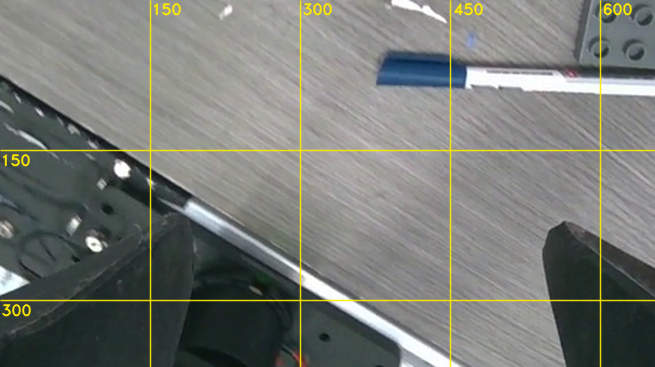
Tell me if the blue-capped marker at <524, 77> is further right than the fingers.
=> Yes.
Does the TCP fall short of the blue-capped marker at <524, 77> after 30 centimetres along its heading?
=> No.
